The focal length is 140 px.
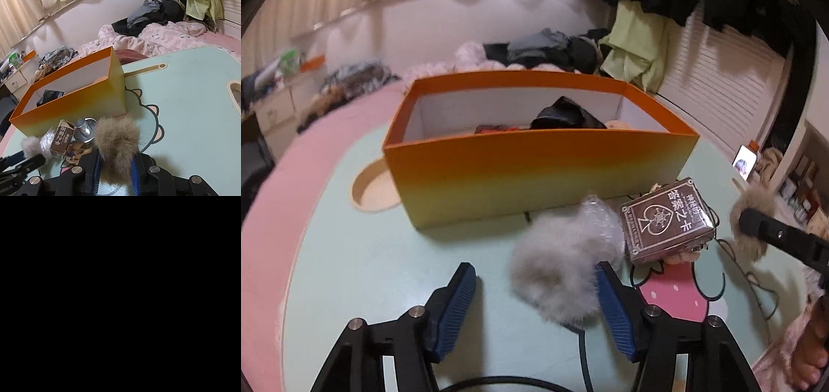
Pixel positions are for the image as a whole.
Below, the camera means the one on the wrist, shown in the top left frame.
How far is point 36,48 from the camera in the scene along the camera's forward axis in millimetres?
1399

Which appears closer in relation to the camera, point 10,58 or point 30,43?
point 10,58

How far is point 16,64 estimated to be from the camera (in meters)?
1.170

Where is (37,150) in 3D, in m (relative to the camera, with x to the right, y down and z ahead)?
(-0.124, 0.076, 0.171)

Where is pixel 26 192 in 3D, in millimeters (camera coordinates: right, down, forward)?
(-48, 47, 46)

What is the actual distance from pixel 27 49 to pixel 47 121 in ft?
5.611

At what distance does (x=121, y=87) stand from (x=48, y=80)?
0.635 ft

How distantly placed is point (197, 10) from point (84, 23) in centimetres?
105.8

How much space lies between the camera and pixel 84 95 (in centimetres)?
17.9

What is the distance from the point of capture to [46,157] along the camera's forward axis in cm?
17.5

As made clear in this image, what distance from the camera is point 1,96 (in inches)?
55.40

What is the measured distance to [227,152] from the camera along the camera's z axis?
0.106 metres

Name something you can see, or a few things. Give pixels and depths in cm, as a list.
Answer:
- fluffy brown pompom (118, 148): 9.1 cm

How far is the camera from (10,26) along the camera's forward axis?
3.582ft

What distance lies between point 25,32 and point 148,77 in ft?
5.446

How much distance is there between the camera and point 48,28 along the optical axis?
4.178 feet

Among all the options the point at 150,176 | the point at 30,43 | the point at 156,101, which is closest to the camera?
the point at 150,176

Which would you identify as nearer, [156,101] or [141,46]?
[156,101]
